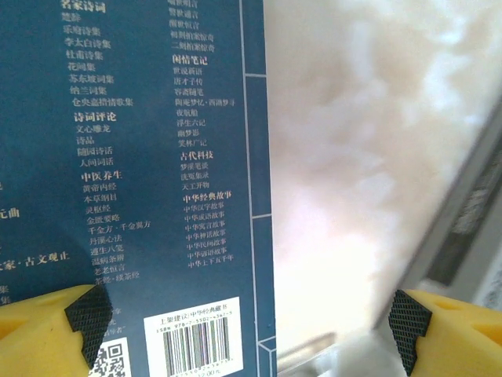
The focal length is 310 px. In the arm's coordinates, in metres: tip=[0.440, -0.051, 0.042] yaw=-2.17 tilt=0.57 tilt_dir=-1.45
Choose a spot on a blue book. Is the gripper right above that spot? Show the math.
Blue book: pixel (135, 166)
Where the gripper would land: (227, 284)
Gap right in the picture ≈ -0.030 m
Gap up in the picture ≈ 0.040 m
Picture right, in the arm's axes = (cos(yaw), sin(yaw)) = (cos(-2.17), sin(-2.17)) = (-0.564, -0.826)
Picture up, in the arm's axes = (-sin(yaw), cos(yaw)) = (0.826, -0.564)
Move = gap right * picture right + gap up * picture up = -0.030 * (-0.564, -0.826) + 0.040 * (0.826, -0.564) = (0.050, 0.002) m
Goal = tip + move = (0.440, -0.051) + (0.050, 0.002) = (0.490, -0.049) m
Distance to move = sqrt(0.050^2 + 0.002^2) = 0.050 m
Lined up (within 0.02 m)? 0.050 >= 0.02, so no
